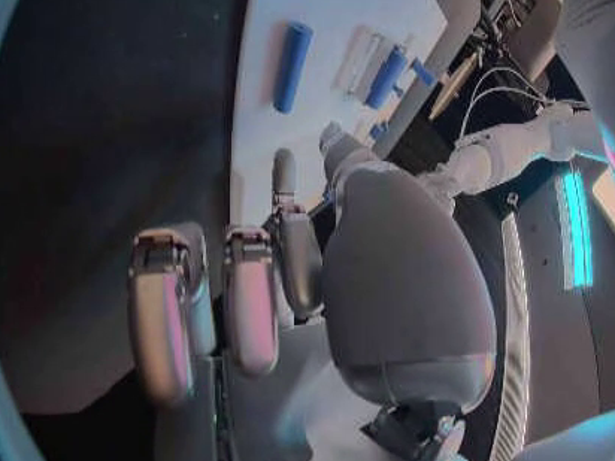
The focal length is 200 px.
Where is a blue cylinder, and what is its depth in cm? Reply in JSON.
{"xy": [299, 35], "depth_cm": 9.9}
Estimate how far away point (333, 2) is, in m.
0.111
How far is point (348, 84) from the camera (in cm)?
18.2
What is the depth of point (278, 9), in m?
0.091
